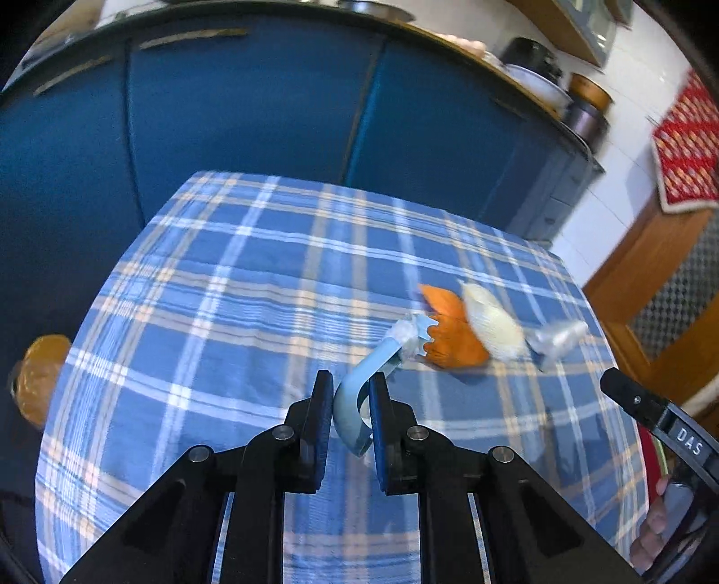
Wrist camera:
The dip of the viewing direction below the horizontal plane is 46°.
